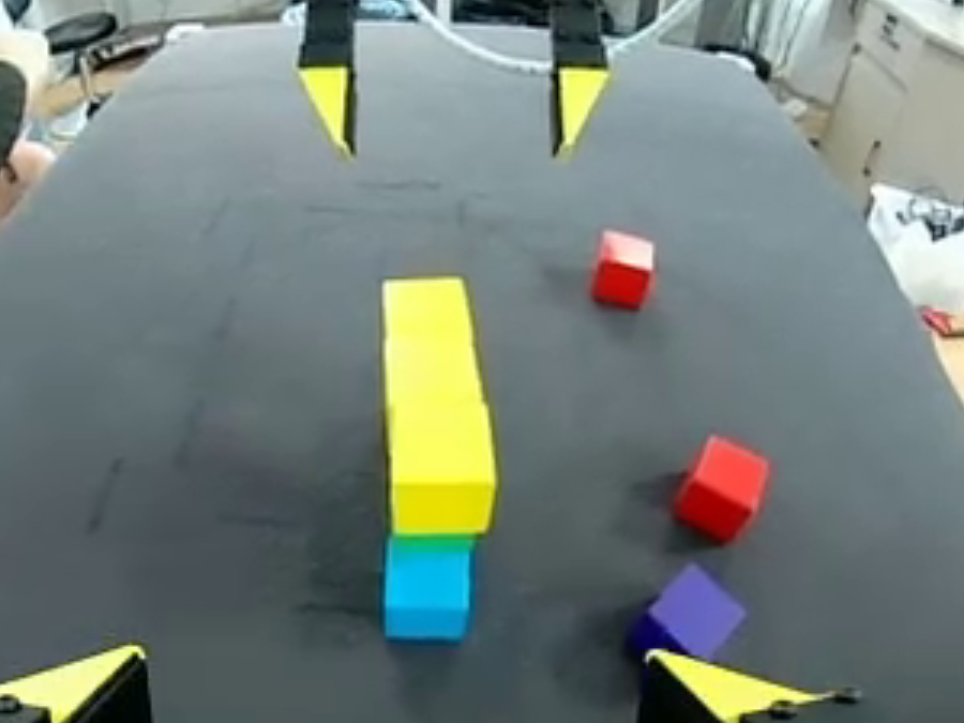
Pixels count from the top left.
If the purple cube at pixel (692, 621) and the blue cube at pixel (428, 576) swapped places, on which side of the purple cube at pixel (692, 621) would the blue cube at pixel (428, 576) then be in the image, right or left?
right
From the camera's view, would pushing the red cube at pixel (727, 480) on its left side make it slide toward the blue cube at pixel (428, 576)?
no
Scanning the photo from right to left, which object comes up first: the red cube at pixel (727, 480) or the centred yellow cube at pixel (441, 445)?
the red cube
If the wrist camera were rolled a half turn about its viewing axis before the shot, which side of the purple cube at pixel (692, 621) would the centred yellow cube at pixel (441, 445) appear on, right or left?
right
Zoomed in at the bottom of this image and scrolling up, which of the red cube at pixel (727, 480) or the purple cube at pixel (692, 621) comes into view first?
the purple cube
